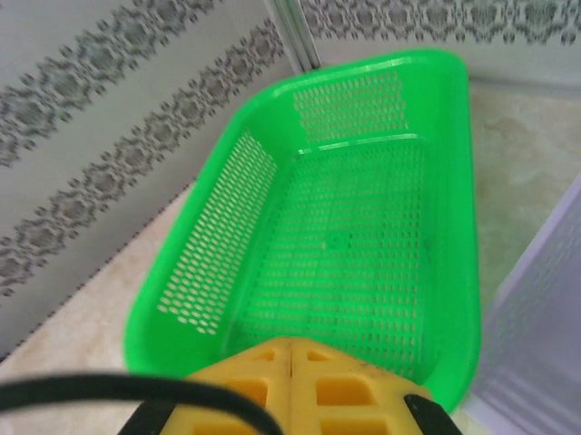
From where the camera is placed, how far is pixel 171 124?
1.915ft

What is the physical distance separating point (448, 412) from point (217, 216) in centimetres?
28.2

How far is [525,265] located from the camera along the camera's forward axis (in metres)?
0.213

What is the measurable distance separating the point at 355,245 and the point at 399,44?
0.347 m

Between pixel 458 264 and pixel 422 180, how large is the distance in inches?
7.33

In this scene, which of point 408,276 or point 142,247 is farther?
point 142,247

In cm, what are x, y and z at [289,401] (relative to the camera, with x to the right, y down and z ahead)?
(0.0, 3.2, 6.2)

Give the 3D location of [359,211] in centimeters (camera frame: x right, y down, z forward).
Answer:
(7.5, -1.1, 39.3)

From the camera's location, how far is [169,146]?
0.595 m

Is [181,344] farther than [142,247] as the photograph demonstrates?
No

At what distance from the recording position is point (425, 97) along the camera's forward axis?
39.1 centimetres

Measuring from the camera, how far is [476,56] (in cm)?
46.1

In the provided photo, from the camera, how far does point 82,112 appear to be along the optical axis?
1.631ft

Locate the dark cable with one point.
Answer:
(92,389)

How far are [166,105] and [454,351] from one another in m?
0.540

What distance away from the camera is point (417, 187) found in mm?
381

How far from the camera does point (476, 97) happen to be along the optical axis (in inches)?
17.19

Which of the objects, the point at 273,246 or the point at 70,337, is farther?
the point at 70,337
